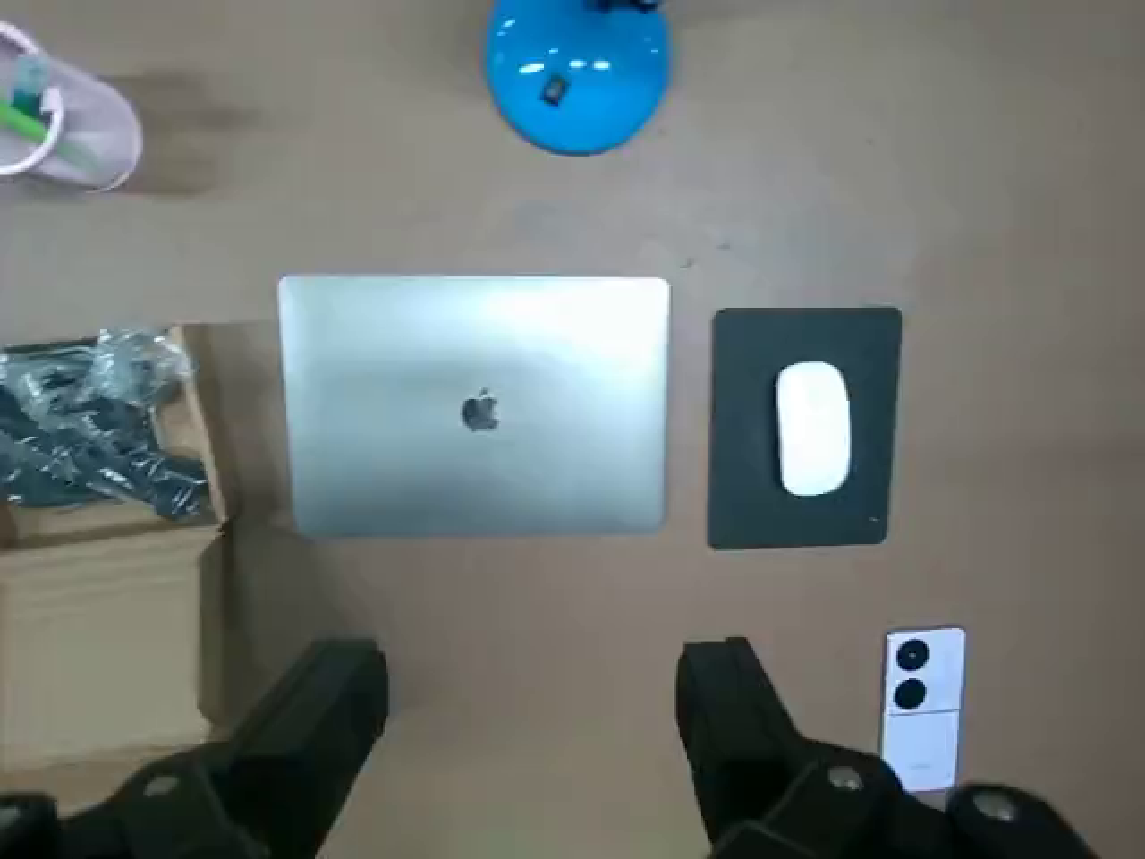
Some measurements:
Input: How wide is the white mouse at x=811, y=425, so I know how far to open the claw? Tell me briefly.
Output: The white mouse at x=811, y=425: about 5.9 cm.
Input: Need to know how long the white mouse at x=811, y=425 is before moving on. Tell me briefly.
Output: Best guess, 11.1 cm.
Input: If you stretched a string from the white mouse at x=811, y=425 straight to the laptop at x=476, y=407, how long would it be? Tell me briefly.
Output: approx 27.4 cm
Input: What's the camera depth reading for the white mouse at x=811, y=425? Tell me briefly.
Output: Maybe 56.6 cm.
